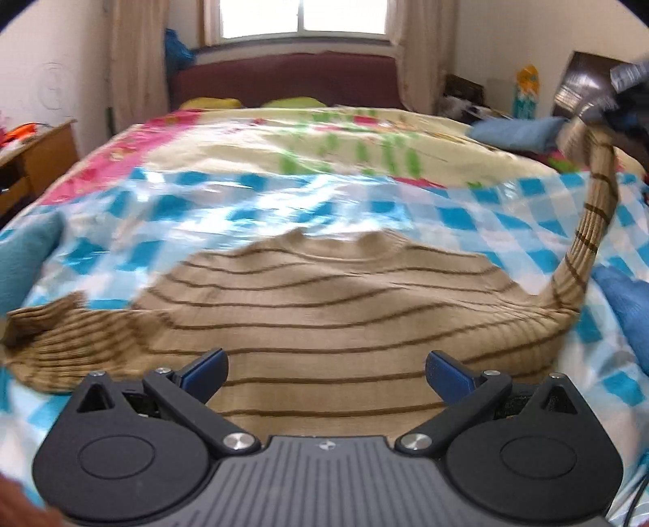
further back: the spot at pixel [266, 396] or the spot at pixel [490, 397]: the spot at pixel [266, 396]
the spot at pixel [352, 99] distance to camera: 1745 mm
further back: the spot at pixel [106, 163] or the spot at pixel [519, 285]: the spot at pixel [106, 163]
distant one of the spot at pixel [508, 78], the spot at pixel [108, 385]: the spot at pixel [508, 78]
